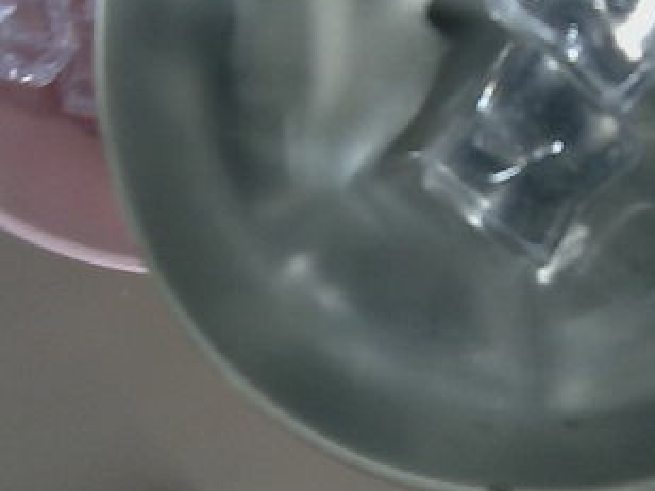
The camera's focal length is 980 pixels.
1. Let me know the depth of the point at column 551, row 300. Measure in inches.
Around 4 inches.
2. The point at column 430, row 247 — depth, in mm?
Around 112 millimetres.
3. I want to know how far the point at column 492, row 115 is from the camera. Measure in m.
Around 0.11 metres.
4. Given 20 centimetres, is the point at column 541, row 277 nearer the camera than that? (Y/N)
Y.
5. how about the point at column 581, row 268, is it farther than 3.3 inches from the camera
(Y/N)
Y.
